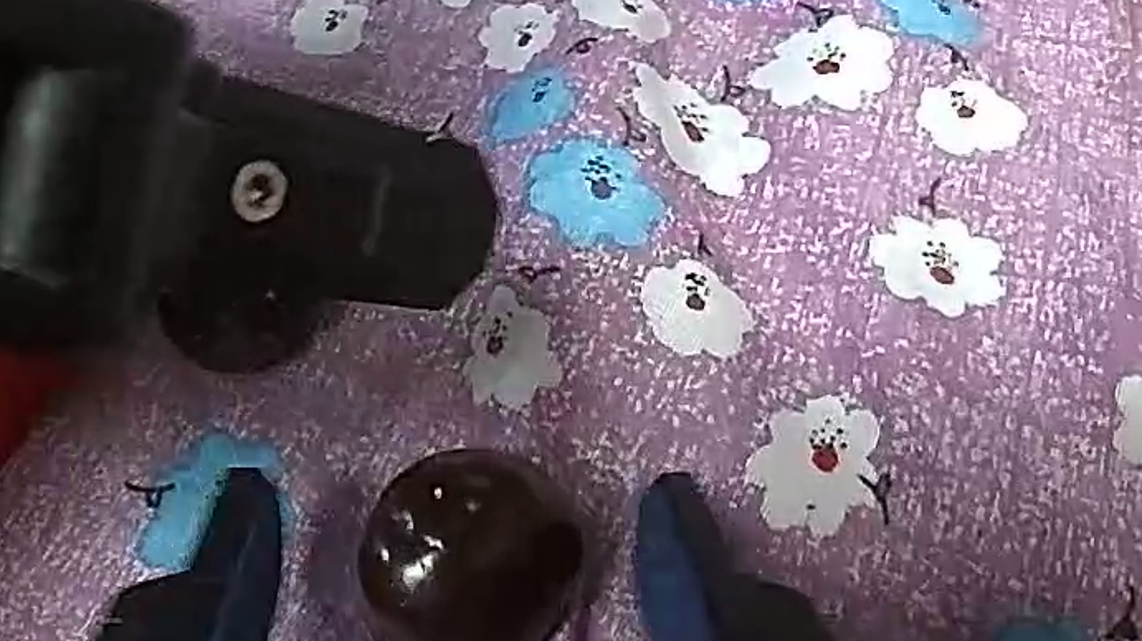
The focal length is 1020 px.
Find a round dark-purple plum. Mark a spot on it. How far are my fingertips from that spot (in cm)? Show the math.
Where the fingertips would meet: pixel (459, 512), depth ≈ 12.9 cm
Round dark-purple plum: pixel (468, 565), depth ≈ 10.8 cm
Ahead = object depth − fingertip depth = 10.8 − 12.9 = -2.1 cm
Right of the fingertips ≈ 0.1 cm
Down from the fingertips ≈ 0.0 cm
Distance = √(ahead² + right² + down²) = √((-2.1)² + 0.1² + 0.0²) = 2.1 cm
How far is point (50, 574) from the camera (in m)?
0.141
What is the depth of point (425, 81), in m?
0.194
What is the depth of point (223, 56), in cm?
21.3
